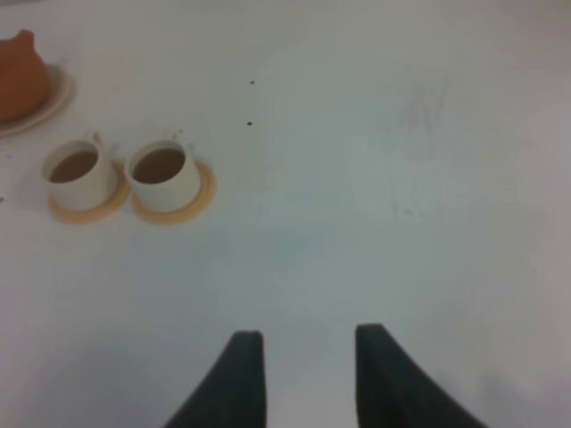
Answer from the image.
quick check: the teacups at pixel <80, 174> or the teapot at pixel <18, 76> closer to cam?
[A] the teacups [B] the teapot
A

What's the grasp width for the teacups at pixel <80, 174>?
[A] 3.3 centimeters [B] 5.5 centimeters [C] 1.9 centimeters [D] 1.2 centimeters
B

